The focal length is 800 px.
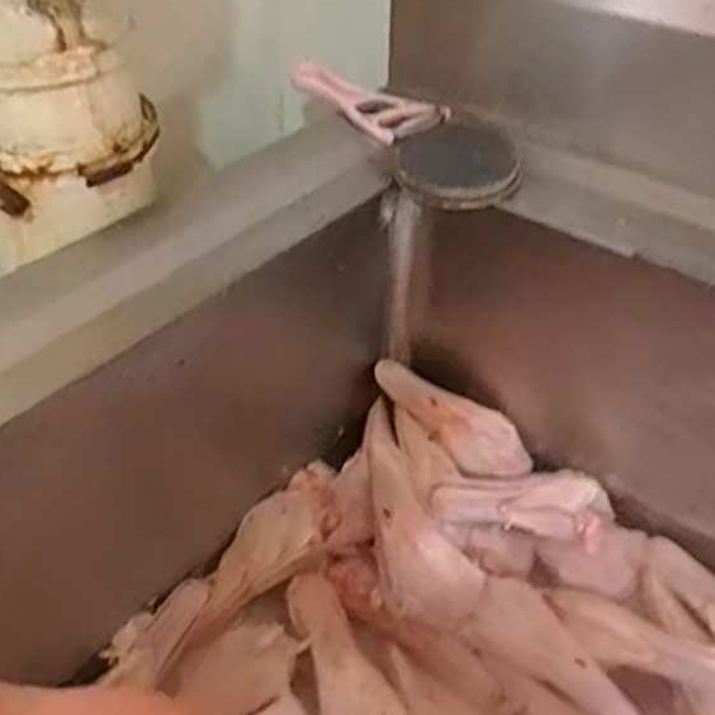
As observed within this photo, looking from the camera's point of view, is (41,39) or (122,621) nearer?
(41,39)

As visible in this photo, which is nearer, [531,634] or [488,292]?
[531,634]

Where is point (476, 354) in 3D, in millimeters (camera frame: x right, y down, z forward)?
(91, -2, 612)

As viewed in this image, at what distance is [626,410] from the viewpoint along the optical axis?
58.4cm

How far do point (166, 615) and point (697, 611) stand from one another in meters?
0.345

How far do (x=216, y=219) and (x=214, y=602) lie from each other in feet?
0.803

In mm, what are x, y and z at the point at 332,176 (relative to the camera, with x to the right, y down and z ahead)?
(-17, -121, 534)

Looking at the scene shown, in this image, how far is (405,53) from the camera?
0.607 meters

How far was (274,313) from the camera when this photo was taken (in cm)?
49.9

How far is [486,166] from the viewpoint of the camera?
52.8cm

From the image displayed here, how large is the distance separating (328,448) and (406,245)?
0.542ft

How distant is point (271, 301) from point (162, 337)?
9.4 centimetres

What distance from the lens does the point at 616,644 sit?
49.4 centimetres

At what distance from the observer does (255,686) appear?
0.483 m

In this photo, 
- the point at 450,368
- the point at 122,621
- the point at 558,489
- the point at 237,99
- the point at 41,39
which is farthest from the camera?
the point at 237,99

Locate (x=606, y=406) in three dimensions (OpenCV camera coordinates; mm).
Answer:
(183, 36, 590)

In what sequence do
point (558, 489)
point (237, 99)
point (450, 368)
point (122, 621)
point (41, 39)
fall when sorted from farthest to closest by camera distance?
point (237, 99) > point (450, 368) > point (558, 489) > point (122, 621) > point (41, 39)

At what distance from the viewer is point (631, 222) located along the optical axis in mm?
502

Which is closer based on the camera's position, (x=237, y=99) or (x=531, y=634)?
(x=531, y=634)

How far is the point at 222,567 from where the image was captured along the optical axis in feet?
1.748

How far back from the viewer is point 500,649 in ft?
1.649

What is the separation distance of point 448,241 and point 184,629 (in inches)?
12.62

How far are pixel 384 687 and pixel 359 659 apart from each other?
24 millimetres
